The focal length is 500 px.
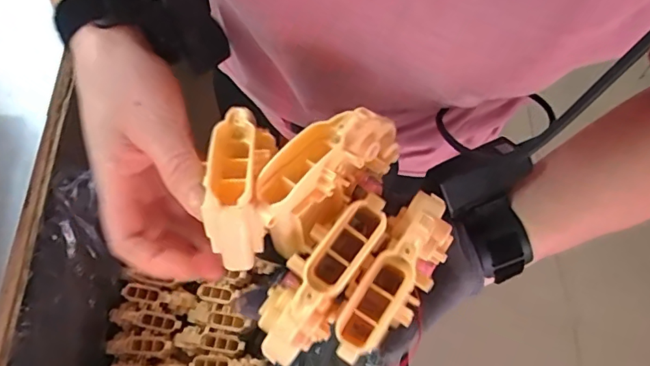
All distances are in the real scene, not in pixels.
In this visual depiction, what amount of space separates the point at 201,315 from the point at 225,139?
0.495m

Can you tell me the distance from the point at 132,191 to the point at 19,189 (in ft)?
1.104

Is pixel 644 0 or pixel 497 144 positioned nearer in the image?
pixel 644 0

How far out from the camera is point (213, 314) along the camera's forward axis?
70.8 centimetres

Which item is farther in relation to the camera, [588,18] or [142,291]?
[142,291]

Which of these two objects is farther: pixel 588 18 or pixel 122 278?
pixel 122 278

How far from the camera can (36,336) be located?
56.3 cm

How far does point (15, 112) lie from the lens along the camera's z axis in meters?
0.576

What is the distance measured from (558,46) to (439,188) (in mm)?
123

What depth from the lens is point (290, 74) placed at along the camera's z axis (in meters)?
0.362

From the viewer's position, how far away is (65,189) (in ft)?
1.988

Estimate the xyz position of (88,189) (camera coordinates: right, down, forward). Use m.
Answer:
(-0.296, 0.009, 0.623)

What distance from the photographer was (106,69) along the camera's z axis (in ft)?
0.908

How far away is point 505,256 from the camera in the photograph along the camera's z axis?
0.339m

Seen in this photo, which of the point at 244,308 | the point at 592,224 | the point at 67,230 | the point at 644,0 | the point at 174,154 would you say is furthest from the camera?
the point at 67,230

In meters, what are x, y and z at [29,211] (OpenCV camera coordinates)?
(-0.319, 0.031, 0.537)

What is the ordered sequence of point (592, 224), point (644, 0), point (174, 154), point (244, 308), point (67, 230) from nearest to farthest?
1. point (644, 0)
2. point (174, 154)
3. point (244, 308)
4. point (592, 224)
5. point (67, 230)

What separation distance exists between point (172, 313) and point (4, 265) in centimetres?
26.6

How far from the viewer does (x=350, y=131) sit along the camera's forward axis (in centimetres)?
26.7

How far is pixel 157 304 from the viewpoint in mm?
718

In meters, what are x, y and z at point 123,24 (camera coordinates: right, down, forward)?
(-0.119, -0.093, 0.294)

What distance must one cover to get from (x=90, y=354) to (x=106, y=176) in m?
0.511

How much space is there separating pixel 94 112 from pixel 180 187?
65 mm
